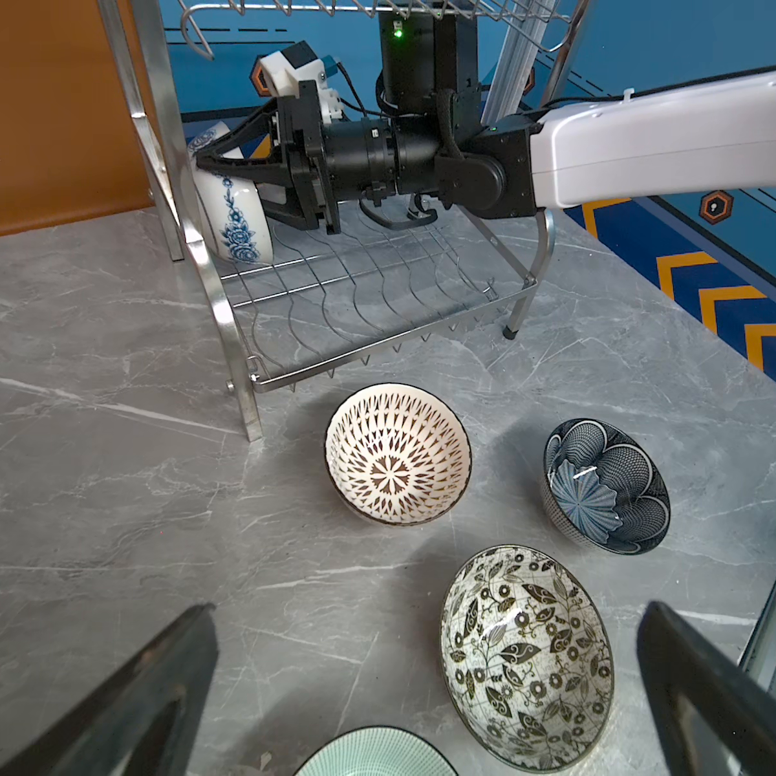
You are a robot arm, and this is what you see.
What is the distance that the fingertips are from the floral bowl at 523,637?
The gap is 26.6 cm.
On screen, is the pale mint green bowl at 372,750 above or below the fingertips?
The pale mint green bowl at 372,750 appears below the fingertips in the image.
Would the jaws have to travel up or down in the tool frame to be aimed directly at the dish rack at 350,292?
In the tool frame, the vertical direction toward the dish rack at 350,292 is down.
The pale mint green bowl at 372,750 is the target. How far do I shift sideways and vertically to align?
3.1 cm to the left and 18.5 cm down.
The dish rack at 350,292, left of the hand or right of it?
I'd say left.
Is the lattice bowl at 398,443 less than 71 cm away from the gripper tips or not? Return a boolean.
True
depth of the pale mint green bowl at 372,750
I'd say 23.5 cm.
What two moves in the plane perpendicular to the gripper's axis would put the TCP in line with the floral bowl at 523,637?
The sideways and vertical offset from the gripper's axis to the floral bowl at 523,637 is 6.8 cm to the right and 21.3 cm down.
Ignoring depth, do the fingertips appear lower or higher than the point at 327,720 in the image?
The fingertips are higher in the image.
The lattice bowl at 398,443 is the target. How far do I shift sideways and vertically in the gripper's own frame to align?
You'd move 2.8 cm to the left and 12.9 cm down.
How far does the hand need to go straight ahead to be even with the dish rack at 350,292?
42.8 cm ahead.
